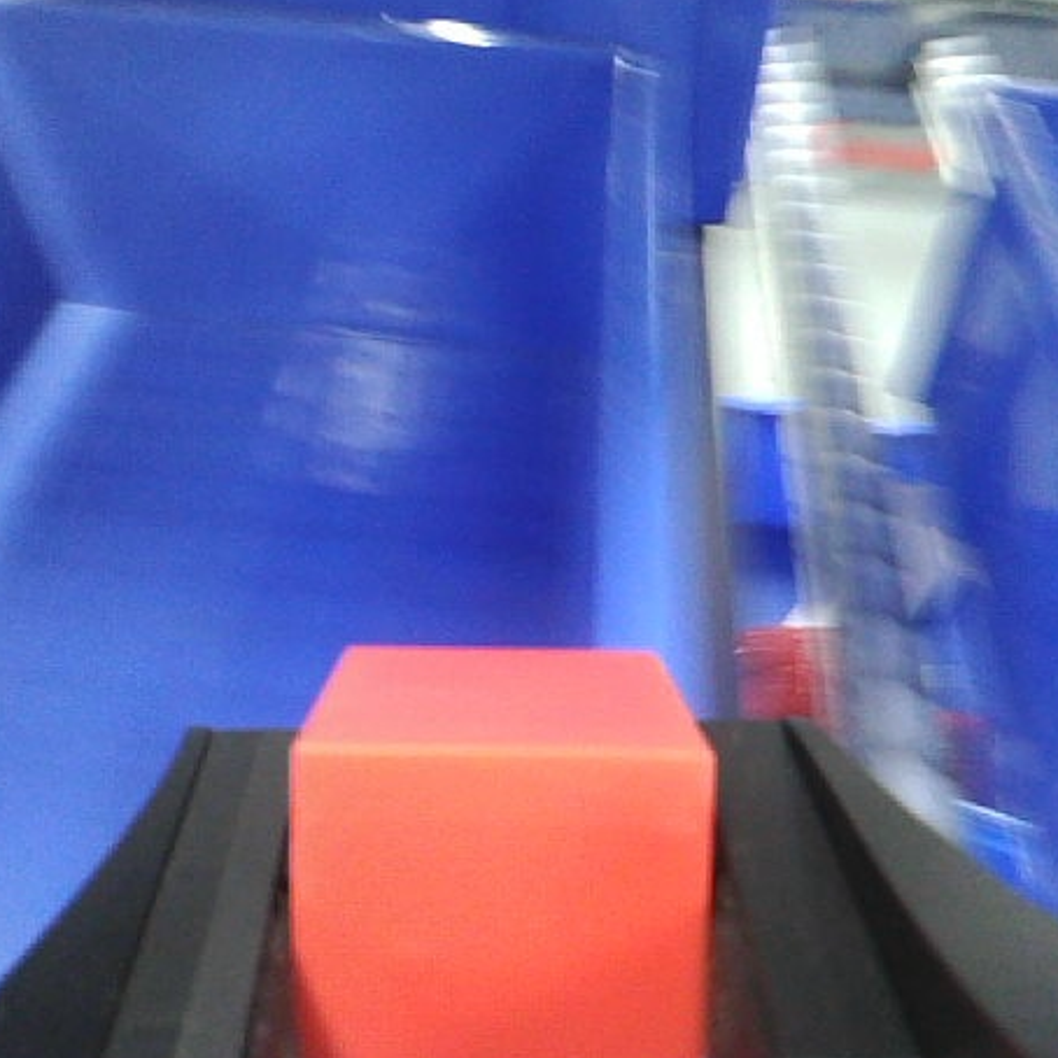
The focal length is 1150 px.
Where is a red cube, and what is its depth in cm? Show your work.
Position in the image: (504, 903)
Edge pixels: (290, 866), (711, 866)
Size in the image = 711 - 290 = 421 px
Actual size: about 3.3 cm
Depth = focal length * actual size / size in the image = 1150 * 3.3 / 421 = 9.0 cm
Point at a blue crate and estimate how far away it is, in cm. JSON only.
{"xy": [215, 504], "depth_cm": 54.4}
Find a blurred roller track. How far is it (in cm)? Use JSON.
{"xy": [842, 504], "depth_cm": 57.7}
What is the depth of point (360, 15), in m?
0.59
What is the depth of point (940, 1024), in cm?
7.0
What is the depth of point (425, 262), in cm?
60.8
